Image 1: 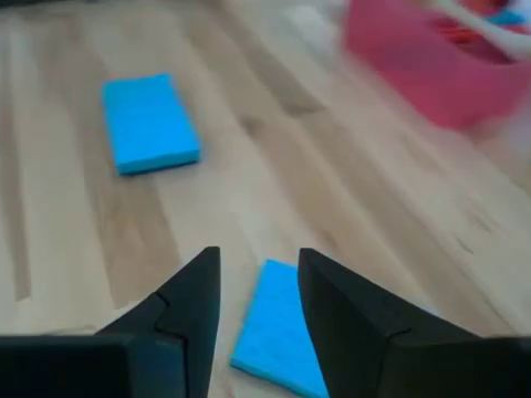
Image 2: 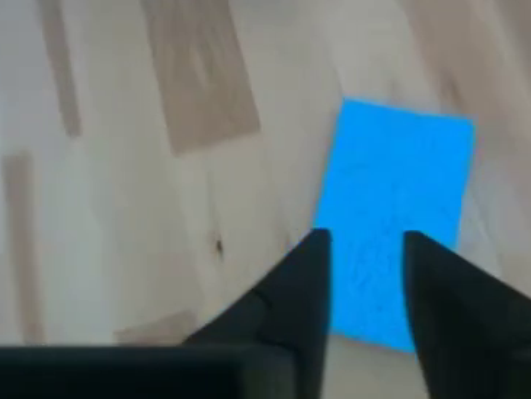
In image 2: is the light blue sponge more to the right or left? right
